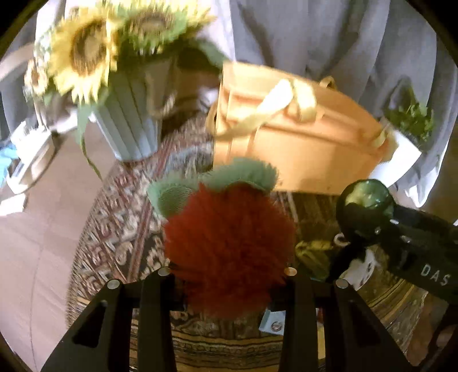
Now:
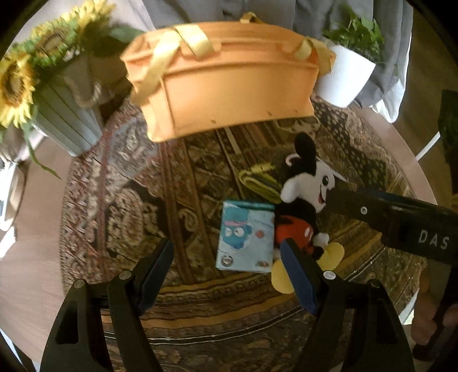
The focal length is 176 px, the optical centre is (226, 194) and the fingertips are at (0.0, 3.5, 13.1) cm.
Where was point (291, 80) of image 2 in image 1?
[357, 163]
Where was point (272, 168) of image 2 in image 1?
[330, 248]
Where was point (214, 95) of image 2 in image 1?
[292, 159]
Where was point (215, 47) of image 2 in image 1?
[317, 117]
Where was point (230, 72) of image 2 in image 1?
[315, 143]
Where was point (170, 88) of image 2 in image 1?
[260, 139]
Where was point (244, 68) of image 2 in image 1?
[327, 143]
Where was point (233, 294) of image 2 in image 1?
[265, 353]
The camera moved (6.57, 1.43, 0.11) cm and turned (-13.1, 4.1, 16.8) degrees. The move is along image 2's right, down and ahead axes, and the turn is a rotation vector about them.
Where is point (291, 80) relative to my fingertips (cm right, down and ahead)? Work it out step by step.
In image 1: (357, 163)
Lens distortion: too large to triangulate
Estimated depth ≈ 20.9 cm
Right of the camera ≈ 9.6 cm
Down from the camera ≈ -17.0 cm
From the fingertips = (right, down, depth) − fingertips = (9.6, -17.0, 20.9) − (0.0, 3.5, 13.1) = (9.6, -20.5, 7.8) cm
Would closing now pinch that exact spot? no
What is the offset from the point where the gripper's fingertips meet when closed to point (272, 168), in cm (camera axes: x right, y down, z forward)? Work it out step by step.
In image 1: (330, 248)
Lens distortion: too large to triangulate
Estimated depth ≈ 18.6 cm
Right of the camera = (x − centre x) × depth ÷ focal length = (272 − 226) × 18.6 ÷ 176 = 4.9 cm
Down from the camera = (y − centre y) × depth ÷ focal length = (168 − 194) × 18.6 ÷ 176 = -2.7 cm
From the fingertips = (right, down, depth) − fingertips = (4.9, -2.7, 18.6) − (0.0, 3.5, 13.1) = (4.9, -6.2, 5.5) cm
Would closing now pinch that exact spot? no
